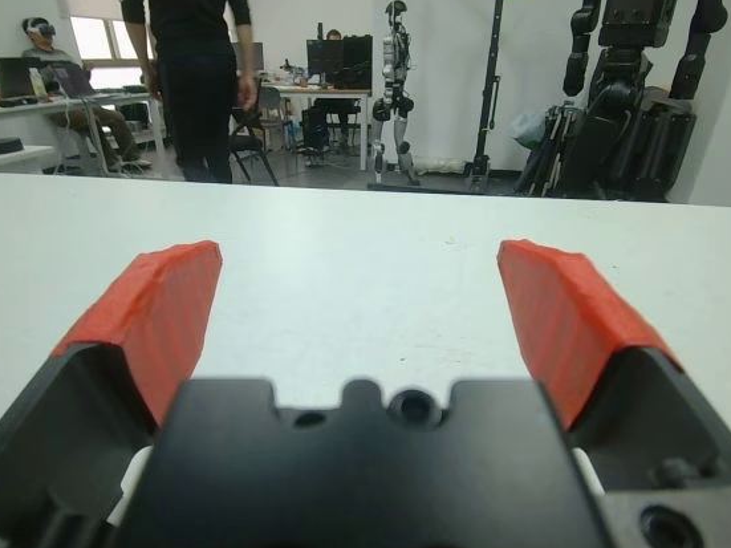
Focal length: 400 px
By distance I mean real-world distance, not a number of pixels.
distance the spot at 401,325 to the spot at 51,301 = 12.4 inches.
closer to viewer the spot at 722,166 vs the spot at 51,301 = The spot at 51,301.
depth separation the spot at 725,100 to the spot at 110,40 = 66.7 inches.
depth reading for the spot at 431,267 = 16.7 inches.
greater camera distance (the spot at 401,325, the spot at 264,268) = The spot at 264,268.
